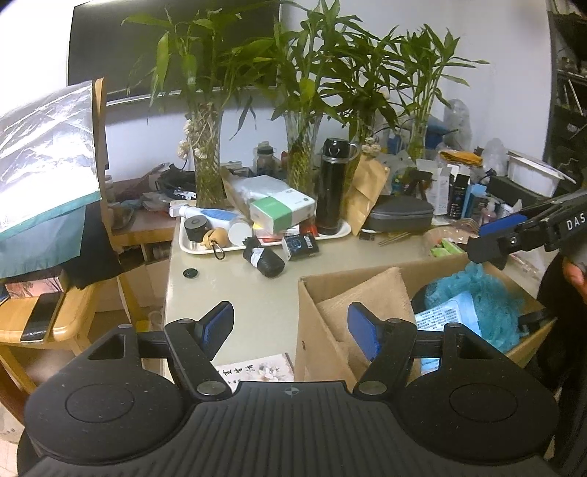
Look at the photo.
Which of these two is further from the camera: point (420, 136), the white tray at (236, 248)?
point (420, 136)
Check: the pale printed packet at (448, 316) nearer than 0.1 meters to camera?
no
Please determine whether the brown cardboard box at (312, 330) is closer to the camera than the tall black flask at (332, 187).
yes
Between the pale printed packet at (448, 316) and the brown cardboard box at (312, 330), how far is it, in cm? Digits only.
13.1
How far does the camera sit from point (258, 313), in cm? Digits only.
44.1
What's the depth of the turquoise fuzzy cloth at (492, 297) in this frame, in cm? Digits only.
21.7
